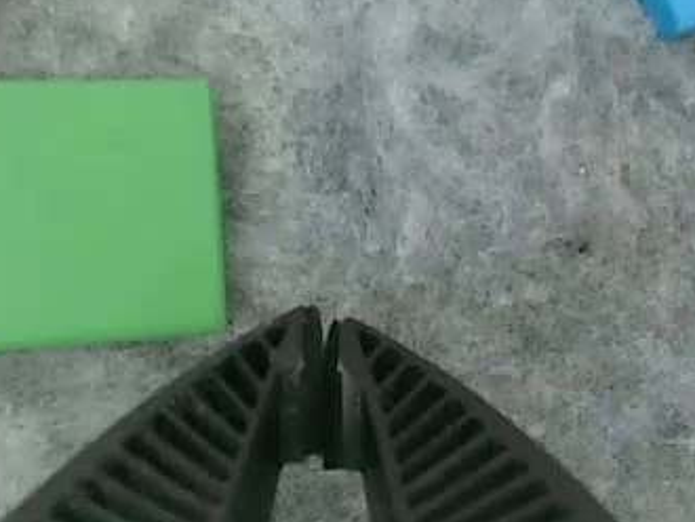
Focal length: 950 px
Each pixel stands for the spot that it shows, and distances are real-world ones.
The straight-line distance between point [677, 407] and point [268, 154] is 79 millimeters.
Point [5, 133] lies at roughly 130 millimeters from the camera.
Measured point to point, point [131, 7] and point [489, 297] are 73 millimeters apart.
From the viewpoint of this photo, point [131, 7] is 146 millimeters away.
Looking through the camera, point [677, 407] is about 160 millimeters away.
